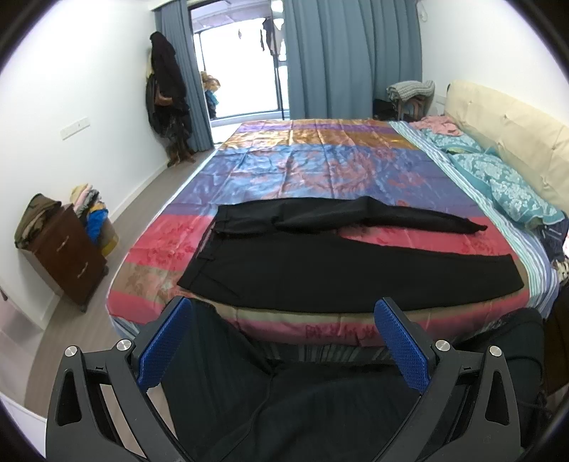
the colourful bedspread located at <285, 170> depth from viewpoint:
35.7 inches
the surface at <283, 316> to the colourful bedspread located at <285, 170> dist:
26.2 inches
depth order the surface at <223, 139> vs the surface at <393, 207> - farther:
The surface at <223, 139>
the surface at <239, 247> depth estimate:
21.1 inches
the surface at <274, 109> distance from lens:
120.1 inches
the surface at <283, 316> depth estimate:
15.8 inches
